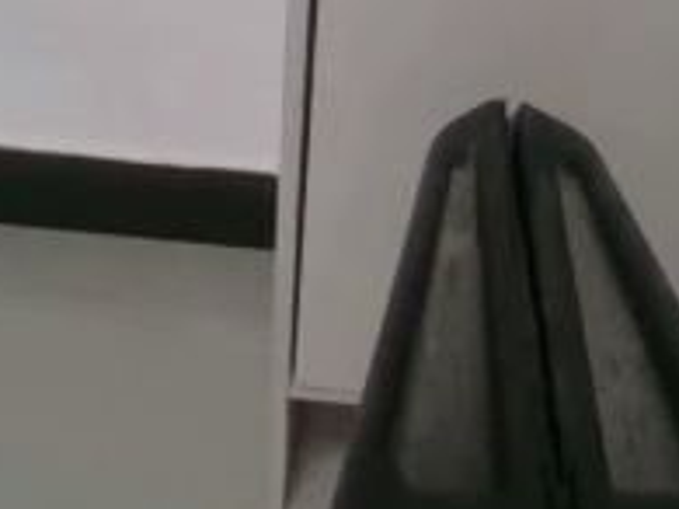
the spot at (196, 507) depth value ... 28.7 inches
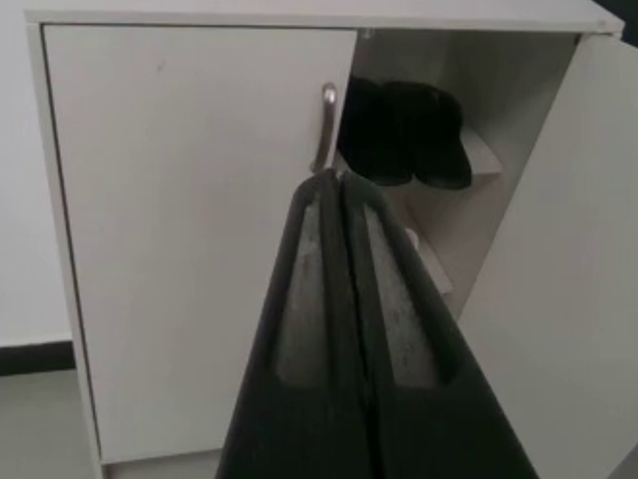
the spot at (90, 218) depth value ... 20.7 inches
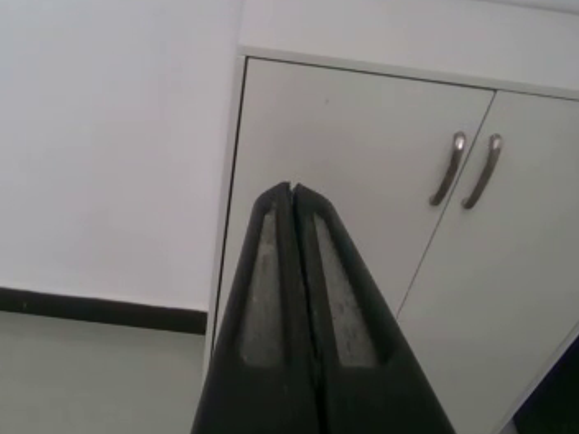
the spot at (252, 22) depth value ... 20.5 inches
